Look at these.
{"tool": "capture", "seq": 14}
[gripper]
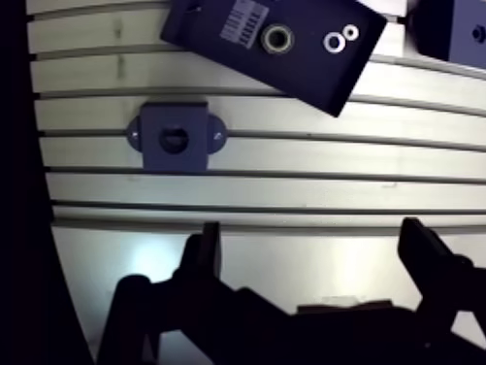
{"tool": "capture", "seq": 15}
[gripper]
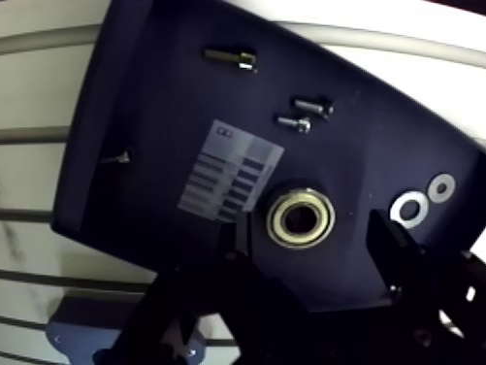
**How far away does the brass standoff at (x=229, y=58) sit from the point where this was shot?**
around 0.151 metres

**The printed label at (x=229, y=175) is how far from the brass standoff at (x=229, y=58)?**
around 0.057 metres

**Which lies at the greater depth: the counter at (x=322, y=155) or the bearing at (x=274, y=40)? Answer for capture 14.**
the counter

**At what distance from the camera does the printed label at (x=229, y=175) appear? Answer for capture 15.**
around 0.181 metres

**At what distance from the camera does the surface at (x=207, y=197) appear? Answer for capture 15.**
around 0.186 metres

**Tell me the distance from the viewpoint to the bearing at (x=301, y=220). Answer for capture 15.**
around 0.185 metres

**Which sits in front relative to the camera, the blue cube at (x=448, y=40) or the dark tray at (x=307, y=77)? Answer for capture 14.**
the blue cube

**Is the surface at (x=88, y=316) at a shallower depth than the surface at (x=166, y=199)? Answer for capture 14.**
no

